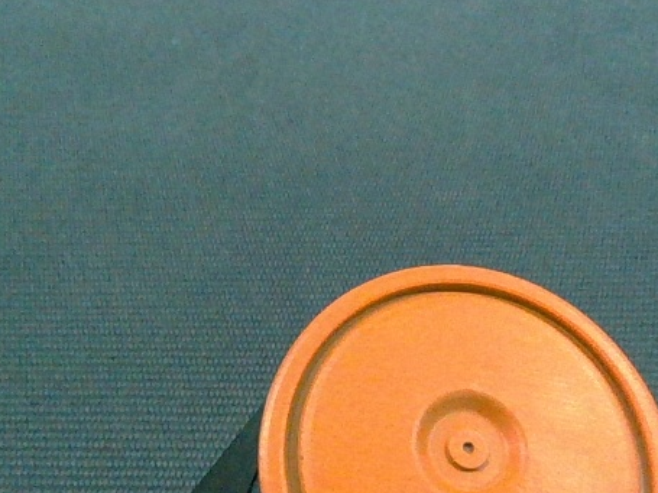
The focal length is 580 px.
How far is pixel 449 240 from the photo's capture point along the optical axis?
8.09 inches

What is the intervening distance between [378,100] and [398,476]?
0.22m

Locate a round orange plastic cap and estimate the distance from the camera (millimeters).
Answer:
(466,448), 67 millimeters

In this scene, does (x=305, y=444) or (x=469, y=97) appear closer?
(x=305, y=444)

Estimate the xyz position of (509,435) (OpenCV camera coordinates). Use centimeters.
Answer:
(2.1, 2.2, 6.7)

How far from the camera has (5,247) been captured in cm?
21.1

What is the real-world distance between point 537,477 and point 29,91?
28.1 cm

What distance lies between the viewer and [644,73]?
27.2cm

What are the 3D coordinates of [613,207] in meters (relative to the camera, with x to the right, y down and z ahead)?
(0.106, -0.015, 0.214)

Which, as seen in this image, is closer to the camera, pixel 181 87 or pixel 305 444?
pixel 305 444

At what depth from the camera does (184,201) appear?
0.729 feet

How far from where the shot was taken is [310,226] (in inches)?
8.33

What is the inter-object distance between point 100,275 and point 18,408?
50mm

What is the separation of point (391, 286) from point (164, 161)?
0.601 feet

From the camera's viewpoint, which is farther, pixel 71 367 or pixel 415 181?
pixel 415 181

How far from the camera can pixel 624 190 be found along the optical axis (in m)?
0.22

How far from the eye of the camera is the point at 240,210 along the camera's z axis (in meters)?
0.22

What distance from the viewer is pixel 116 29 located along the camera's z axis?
1.011ft
